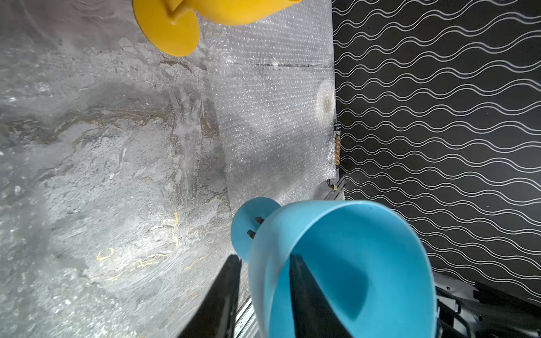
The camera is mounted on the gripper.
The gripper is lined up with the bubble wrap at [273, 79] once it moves 0.012 m to the right and 0.056 m up.
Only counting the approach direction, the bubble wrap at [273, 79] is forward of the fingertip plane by 0.330 m.
